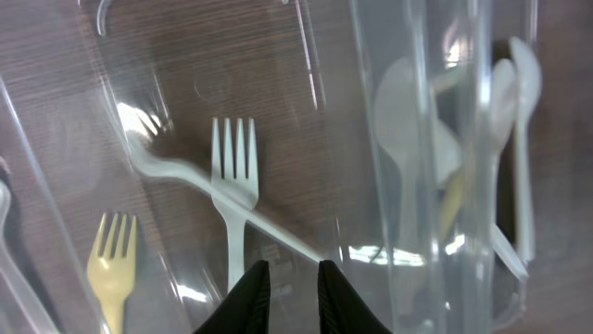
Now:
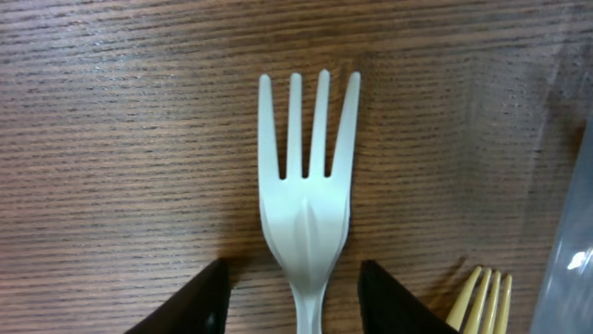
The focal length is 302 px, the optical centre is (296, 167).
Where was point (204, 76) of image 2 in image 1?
out of view
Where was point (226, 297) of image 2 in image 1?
on the gripper
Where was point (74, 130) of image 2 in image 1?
out of view
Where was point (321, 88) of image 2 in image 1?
moved
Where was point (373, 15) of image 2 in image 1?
out of view
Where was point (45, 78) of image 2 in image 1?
out of view
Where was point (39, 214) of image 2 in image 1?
out of view
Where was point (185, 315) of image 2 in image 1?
on the gripper
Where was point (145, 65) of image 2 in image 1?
out of view
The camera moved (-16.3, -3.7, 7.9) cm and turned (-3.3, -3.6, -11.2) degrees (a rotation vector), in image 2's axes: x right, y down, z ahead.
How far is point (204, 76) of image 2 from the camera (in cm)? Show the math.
In image 1: out of view, so can't triangulate
Depth ≈ 7.9 cm
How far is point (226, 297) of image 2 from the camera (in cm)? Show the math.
In image 1: it moves with the camera, so can't triangulate
Depth ≈ 9.3 cm
